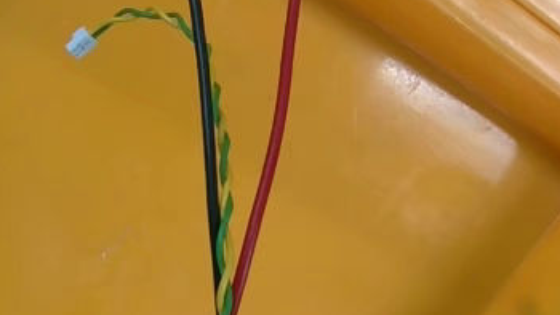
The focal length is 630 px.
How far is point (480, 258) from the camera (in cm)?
28.8
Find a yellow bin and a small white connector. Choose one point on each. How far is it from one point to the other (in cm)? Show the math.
Yellow bin: pixel (440, 269), depth ≈ 28.7 cm
Small white connector: pixel (80, 45), depth ≈ 24.1 cm
Gap in the image plane ≈ 17.9 cm
Depth gap = 28.7 - 24.1 = 4.6 cm
Straight-line distance = sqrt(gap in the image plane^2 + depth gap^2) = sqrt(17.9^2 + 4.6^2) = 18.5 cm
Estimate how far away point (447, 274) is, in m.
0.288
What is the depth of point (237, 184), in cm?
26.6
